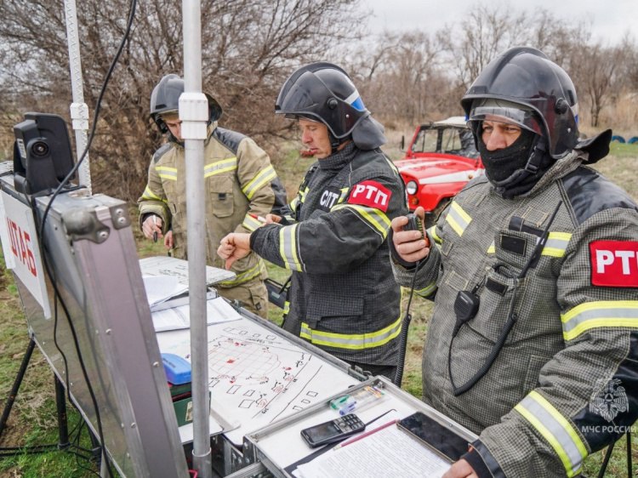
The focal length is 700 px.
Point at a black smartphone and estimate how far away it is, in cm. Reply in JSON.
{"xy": [435, 435], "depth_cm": 127.3}
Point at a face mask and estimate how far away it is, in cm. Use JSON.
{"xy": [506, 157], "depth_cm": 138.5}
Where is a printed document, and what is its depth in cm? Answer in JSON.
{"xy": [378, 458], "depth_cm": 123.2}
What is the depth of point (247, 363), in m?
1.60
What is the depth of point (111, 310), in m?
0.99
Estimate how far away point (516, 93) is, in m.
1.35
